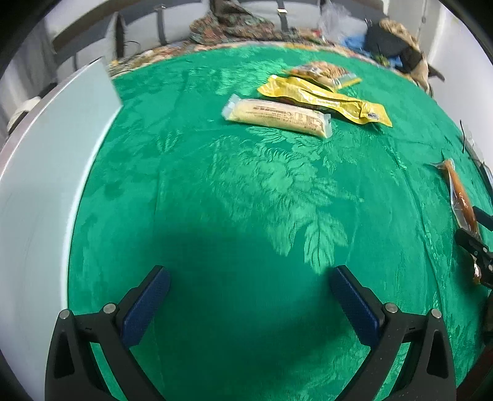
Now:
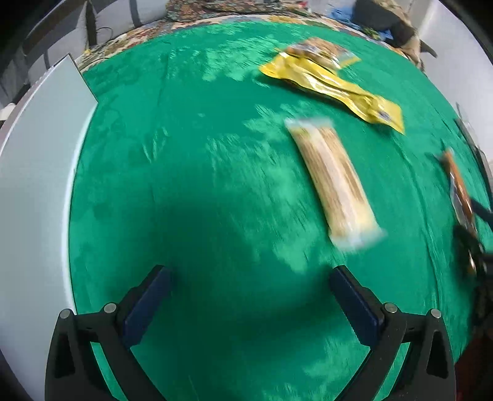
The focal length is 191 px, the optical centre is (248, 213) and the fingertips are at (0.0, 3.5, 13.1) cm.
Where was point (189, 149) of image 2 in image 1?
[196, 146]
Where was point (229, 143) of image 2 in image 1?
[231, 144]
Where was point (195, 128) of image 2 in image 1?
[204, 130]
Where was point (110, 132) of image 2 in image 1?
[130, 129]
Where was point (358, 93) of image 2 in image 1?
[348, 100]
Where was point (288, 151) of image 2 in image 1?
[283, 151]
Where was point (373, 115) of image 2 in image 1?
[363, 117]
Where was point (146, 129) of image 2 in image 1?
[162, 128]
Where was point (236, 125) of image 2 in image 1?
[239, 129]
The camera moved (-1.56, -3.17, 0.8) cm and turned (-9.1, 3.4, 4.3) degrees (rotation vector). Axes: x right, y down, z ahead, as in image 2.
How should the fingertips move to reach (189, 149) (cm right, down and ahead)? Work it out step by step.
Match in image 1: (196, 146)
Lens distortion: small
Corrected for the turn = (196, 146) rotated by (9.1, -3.4, -4.3) degrees = (173, 113)
Parallax in y = 113 - 149 = -36 px
Pixels from centre = 113 - 213 = -100 px
Depth = (focal length * move down - pixels from centre * move ahead) / parallax = (191 * (-3.17) - (-100) * 0.8) / (-36) = (-605.47 - (-80)) / (-36) = -525.47 / (-36) = 14.6 cm
Right of the camera: about -4.9 cm
Down from the camera: about -5.2 cm
From the fingertips = (right, down, depth) - fingertips = (-4.9, -5.2, 14.6) - (0.0, 3.5, 13.1) = (-4.9, -8.7, 1.5) cm
If I closed now, would that point be between the fingertips? no
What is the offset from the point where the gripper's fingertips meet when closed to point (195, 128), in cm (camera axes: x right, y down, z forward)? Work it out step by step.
Match in image 1: (204, 130)
Lens distortion: large, but it has little effect on this depth
Corrected for the turn = (204, 130) rotated by (9.1, -3.4, -4.3) degrees = (179, 94)
Parallax in y = 94 - 128 = -34 px
Pixels from centre = 94 - 213 = -119 px
Depth = (focal length * move down - pixels from centre * move ahead) / parallax = (191 * (-3.17) - (-119) * 0.8) / (-34) = (-605.47 - (-95.2)) / (-34) = -510.27 / (-34) = 15.0 cm
Right of the camera: about -4.6 cm
Down from the camera: about -7.3 cm
From the fingertips = (right, down, depth) - fingertips = (-4.6, -7.3, 15.0) - (0.0, 3.5, 13.1) = (-4.6, -10.8, 1.9) cm
If I closed now, would that point be between the fingertips? no
